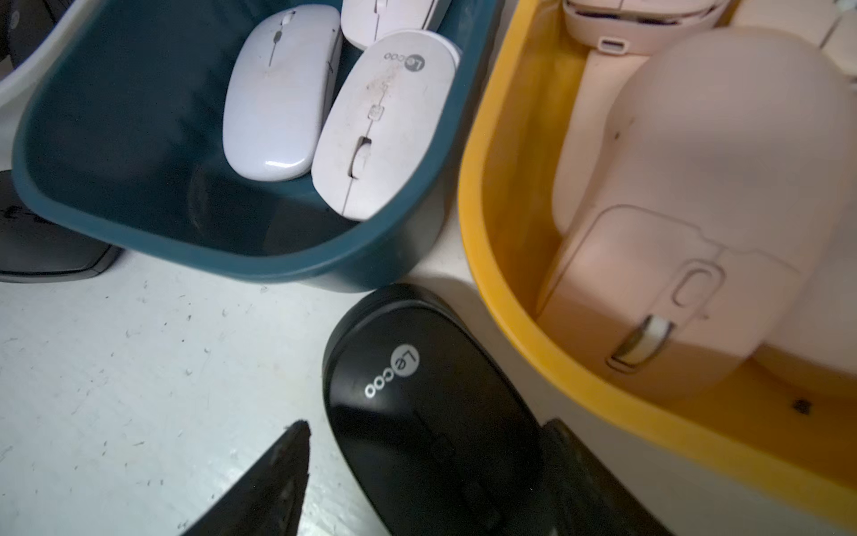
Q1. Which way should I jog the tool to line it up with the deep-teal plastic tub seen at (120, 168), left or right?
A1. My answer: left.

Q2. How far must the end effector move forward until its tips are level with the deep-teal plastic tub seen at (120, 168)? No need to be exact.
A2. I'd say 0.08 meters.

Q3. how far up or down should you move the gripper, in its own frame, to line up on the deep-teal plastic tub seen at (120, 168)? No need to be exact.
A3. The gripper should go 0.06 meters up.

